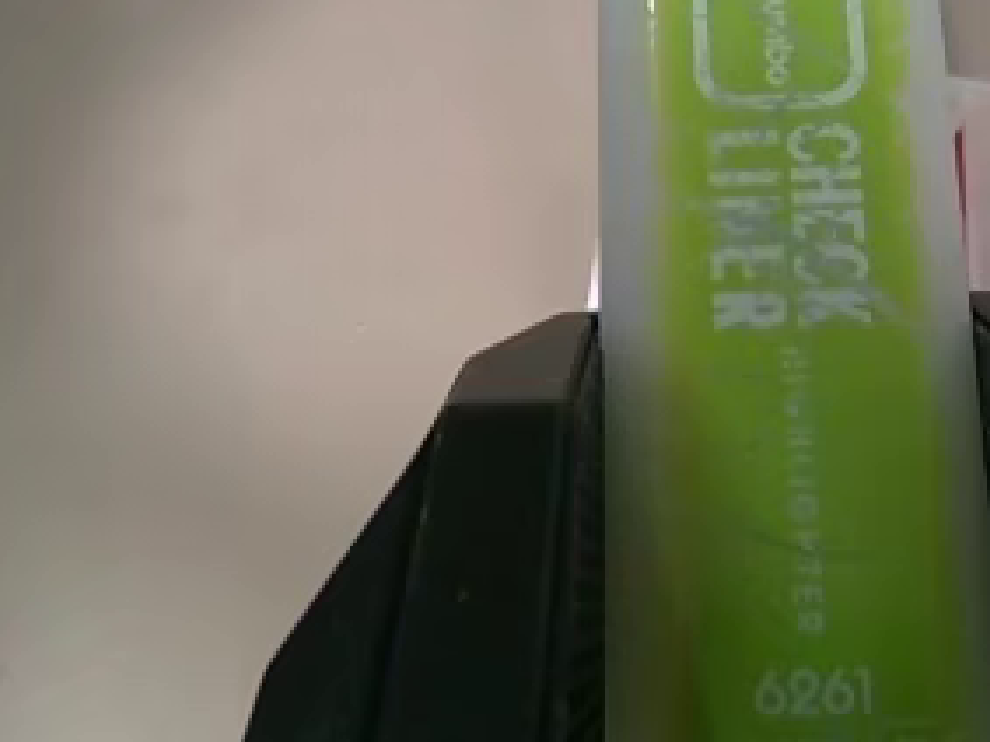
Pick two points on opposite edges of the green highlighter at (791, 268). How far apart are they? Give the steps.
Real size ≈ 2.3 cm
Endpoints: (604, 271), (961, 266)
Size in the image = √((961 − 604)² + (271 − 266)²) = 357 px
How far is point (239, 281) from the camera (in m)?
0.16
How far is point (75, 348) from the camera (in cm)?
15.4
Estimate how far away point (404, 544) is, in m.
0.07
